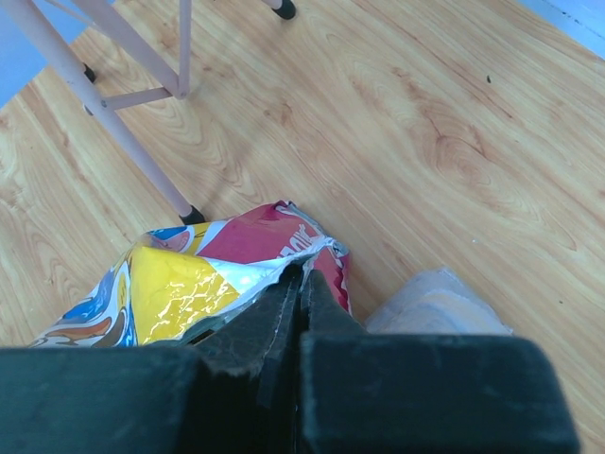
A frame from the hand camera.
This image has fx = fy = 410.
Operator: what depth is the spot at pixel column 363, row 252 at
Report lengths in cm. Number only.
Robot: 37.2
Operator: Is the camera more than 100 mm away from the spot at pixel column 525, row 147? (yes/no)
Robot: Yes.
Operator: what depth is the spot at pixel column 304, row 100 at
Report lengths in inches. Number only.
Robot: 16.6
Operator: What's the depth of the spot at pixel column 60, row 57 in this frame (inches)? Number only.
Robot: 10.5
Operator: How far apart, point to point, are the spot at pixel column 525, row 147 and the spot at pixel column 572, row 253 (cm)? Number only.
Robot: 10.1
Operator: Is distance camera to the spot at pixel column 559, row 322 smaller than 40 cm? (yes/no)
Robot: Yes.
